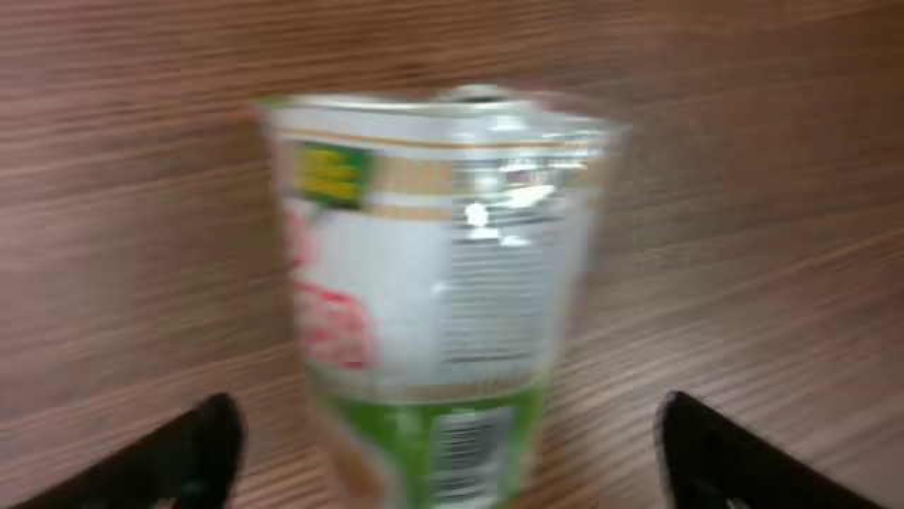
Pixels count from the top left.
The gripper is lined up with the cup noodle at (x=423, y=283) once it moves 0.5 cm to the left and 2.6 cm up.
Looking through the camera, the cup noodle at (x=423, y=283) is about 9.3 cm away.
